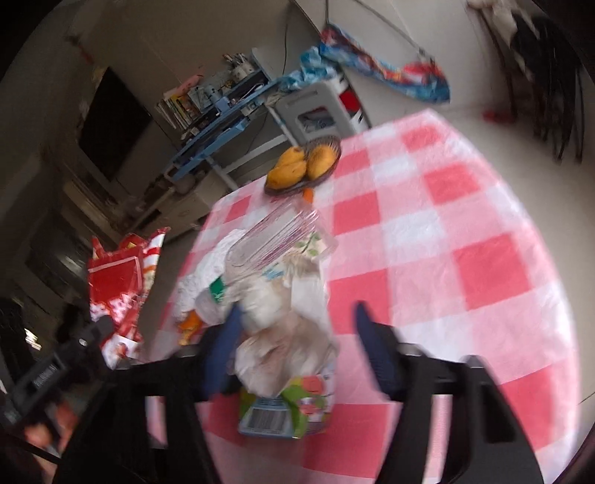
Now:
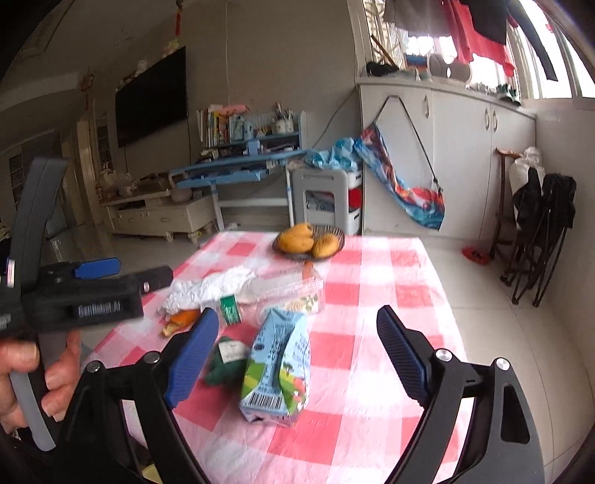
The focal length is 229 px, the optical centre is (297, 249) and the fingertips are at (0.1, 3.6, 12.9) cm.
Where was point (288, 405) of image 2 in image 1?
[294, 424]
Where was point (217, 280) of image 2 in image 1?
[209, 262]
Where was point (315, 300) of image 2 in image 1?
[317, 239]
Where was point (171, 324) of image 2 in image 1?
[185, 332]
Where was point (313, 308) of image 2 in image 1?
[319, 249]
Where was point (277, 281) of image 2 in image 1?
[267, 232]
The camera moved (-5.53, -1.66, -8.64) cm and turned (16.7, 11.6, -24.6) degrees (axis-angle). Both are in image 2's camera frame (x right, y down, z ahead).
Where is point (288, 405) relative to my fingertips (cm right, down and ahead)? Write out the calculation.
In image 1: (294, 424)
Lens distortion: too large to triangulate
Depth by eye ≈ 15.1 cm
Right of the camera ≈ -0.7 cm
Down from the camera ≈ 12.3 cm
Offset = (right, down, depth) - fingertips = (-0.7, 12.3, 15.1) - (0.1, 3.6, 12.9) = (-0.8, 8.7, 2.2) cm
Between the fingers? no
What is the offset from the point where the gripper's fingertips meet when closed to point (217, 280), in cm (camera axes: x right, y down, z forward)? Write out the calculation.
In image 1: (209, 262)
Lens distortion: small
With the camera's turn undone = (209, 262) rotated by (-16.7, -11.6, 24.6) degrees = (135, 280)
Disparity in x = 135 - 217 = -82 px
Pixels from centre = 135 - 297 = -162 px
Depth = (focal length × move right - pixels from centre × move ahead) / disparity = (229 × (-5.53) - (-162) × (-8.64)) / (-82) = (-1266.37 - 1399.68) / (-82) = -2666.05 / (-82) = 32.5 cm
Right of the camera ≈ -11.9 cm
Down from the camera ≈ 4.6 cm
Offset = (right, down, depth) - fingertips = (-11.9, 4.6, 32.5) - (0.1, 3.6, 12.9) = (-12.0, 1.0, 19.6) cm
Between the fingers? no
